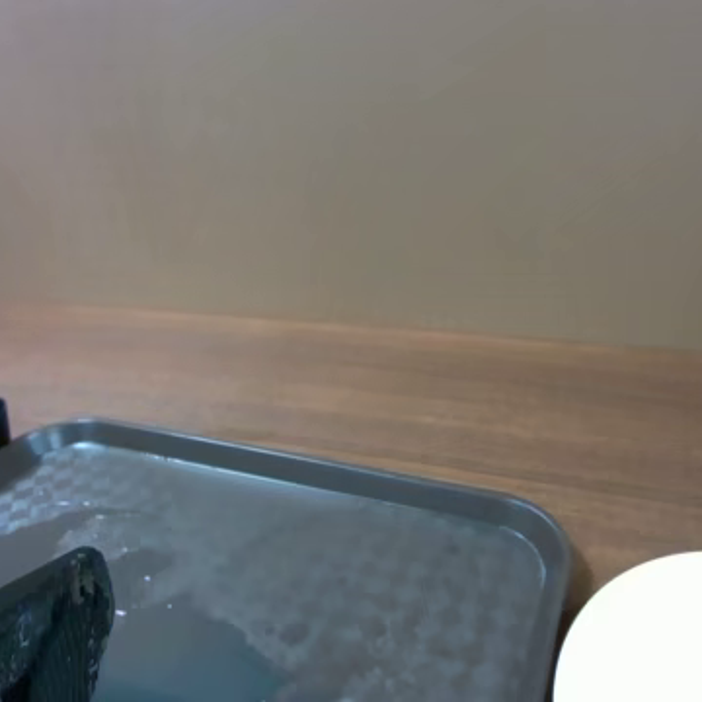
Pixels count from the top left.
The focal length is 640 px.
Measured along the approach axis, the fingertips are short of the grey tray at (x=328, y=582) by 7in.
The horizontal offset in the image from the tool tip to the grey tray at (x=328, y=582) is 2in to the left.
